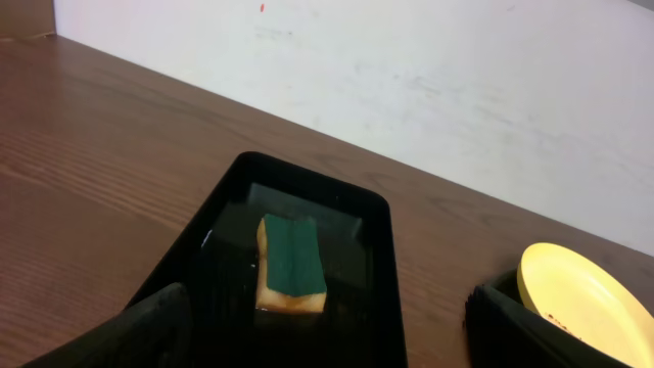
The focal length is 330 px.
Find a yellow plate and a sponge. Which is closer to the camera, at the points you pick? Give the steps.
Yellow plate: at (570, 292), depth ≈ 41.3 cm
Sponge: at (291, 287), depth ≈ 26.9 cm
Compare the depths: 26.9 < 41.3
Closer: sponge
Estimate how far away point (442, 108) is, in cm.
56.5
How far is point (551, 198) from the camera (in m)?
0.622
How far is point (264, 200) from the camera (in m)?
0.391
